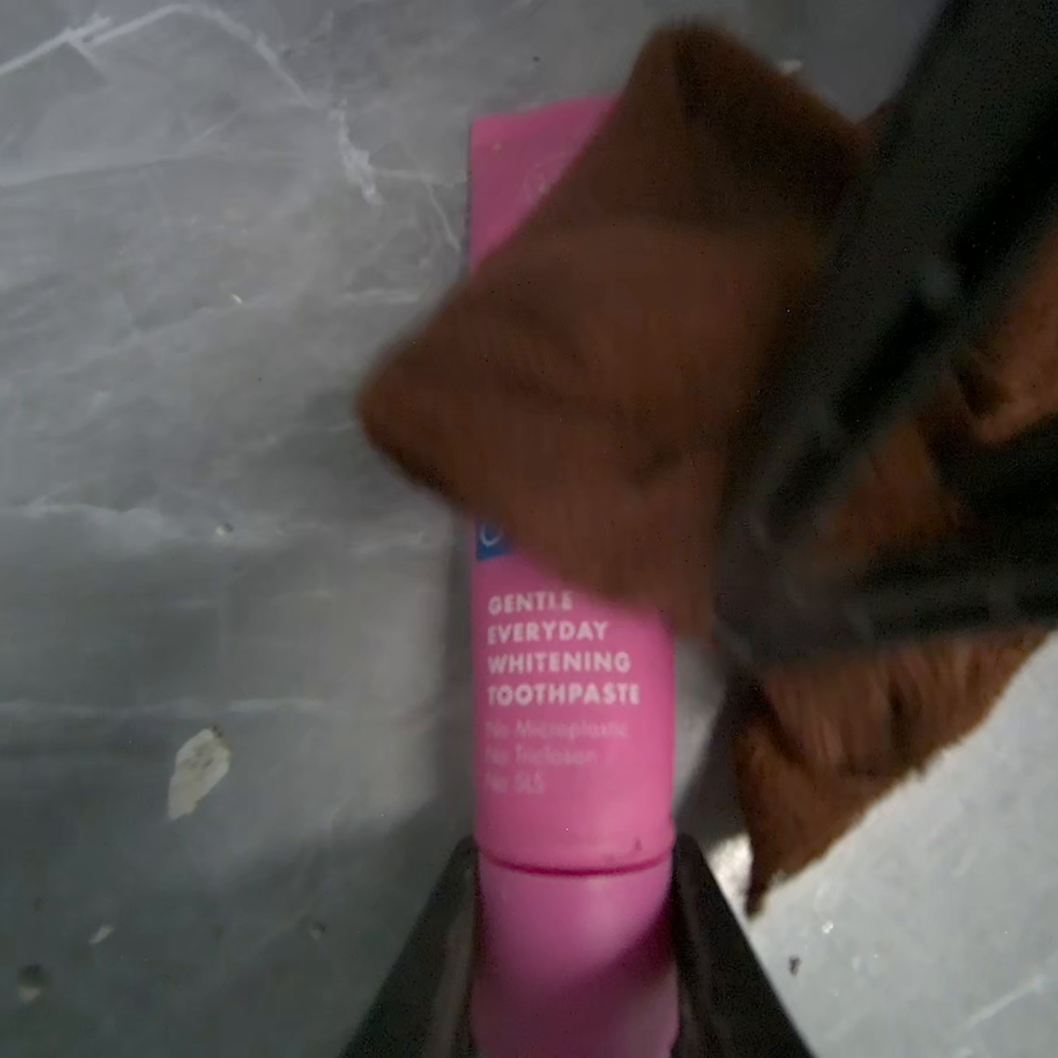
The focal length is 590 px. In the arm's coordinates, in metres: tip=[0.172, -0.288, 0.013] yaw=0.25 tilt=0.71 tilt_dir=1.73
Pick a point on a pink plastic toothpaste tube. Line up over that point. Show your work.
Pink plastic toothpaste tube: at (564, 715)
Where the gripper would land: (593, 865)
Gap right in the picture ≈ -0.006 m
Gap up in the picture ≈ 0.022 m
Picture right, in the arm's axes = (cos(yaw), sin(yaw)) = (cos(0.25), sin(0.25)) = (0.969, 0.247)
Picture up, in the arm's axes = (-sin(yaw), cos(yaw)) = (-0.247, 0.969)
Move = gap right * picture right + gap up * picture up = -0.006 * (0.969, 0.247) + 0.022 * (-0.247, 0.969) = (-0.011, 0.020) m
Target = tip + move = (0.172, -0.288) + (-0.011, 0.020) = (0.161, -0.268) m
Length of the move = sqrt((-0.011)^2 + 0.020^2) = 0.023 m
Lined up to begin with (within 0.02 m)? 0.023 >= 0.02, so no
